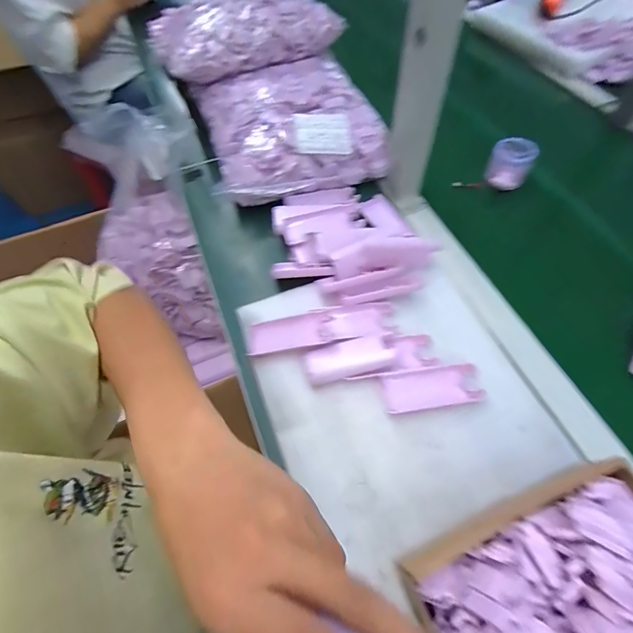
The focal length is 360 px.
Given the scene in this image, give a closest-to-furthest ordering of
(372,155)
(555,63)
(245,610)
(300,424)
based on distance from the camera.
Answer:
(245,610) < (300,424) < (372,155) < (555,63)

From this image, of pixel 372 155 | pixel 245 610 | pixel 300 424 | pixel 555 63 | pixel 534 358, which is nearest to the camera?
pixel 245 610

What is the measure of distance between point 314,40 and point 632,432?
35.64 inches

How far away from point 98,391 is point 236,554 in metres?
0.201

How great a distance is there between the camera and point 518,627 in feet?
0.728

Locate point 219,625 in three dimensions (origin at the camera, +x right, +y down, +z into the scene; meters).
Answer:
(-0.038, 0.120, 0.141)

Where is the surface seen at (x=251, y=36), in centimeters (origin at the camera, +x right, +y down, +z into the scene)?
(-10.2, -44.0, 57.3)

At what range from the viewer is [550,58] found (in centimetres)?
71.3

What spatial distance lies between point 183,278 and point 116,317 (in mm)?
299

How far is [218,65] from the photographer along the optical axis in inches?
22.80

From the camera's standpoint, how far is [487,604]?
0.238 m

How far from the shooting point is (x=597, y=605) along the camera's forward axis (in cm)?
22.2

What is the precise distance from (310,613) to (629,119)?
81.2 cm

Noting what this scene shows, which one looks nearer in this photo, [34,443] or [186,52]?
[34,443]

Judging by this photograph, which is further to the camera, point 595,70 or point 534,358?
point 595,70

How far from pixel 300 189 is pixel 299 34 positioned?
0.922ft

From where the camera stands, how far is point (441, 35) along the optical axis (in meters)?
0.376

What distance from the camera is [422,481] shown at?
0.358 m

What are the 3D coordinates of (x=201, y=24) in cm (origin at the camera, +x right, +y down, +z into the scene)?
(-18.0, -45.6, 56.9)

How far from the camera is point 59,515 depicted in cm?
21.8

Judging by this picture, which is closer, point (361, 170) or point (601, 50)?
point (361, 170)

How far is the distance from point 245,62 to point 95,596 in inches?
27.11

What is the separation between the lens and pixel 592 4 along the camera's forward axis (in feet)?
2.387
